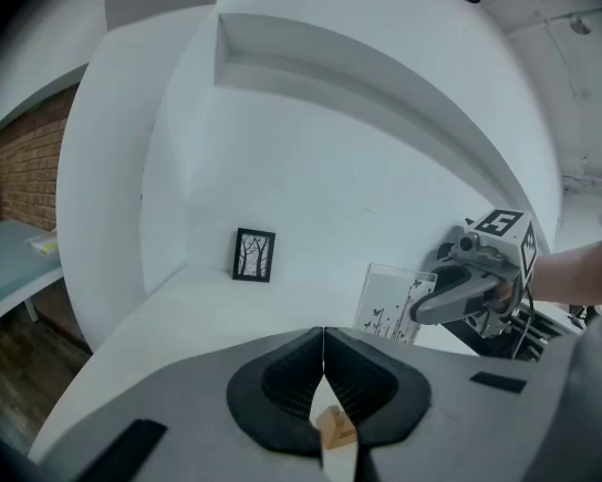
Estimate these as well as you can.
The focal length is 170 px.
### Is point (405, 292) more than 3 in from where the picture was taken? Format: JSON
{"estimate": true}

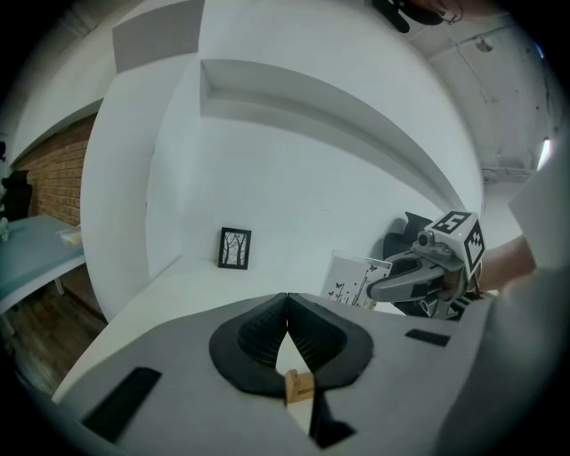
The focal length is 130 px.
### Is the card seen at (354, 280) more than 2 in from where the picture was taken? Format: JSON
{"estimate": true}

